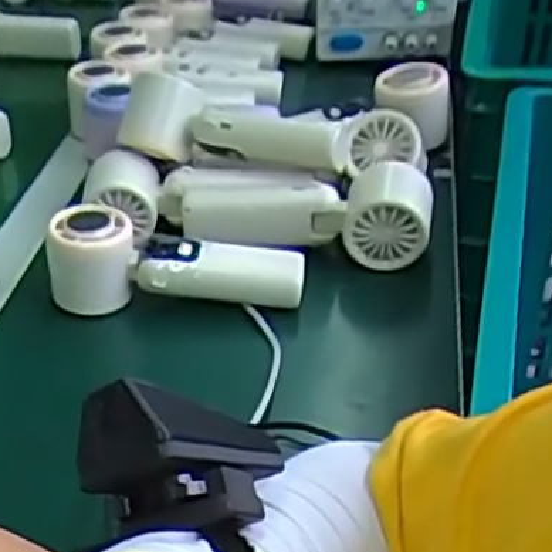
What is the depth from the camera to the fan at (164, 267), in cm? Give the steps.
Edges: (47, 259), (304, 259)
True size across the view ≈ 16.8 cm
Apparent size = 304 − 47 = 257 px
Focal length ≈ 920 px
Distance from the camera = focal length × true size ÷ apparent size = 920 × 16.8 ÷ 257 = 60.1 cm
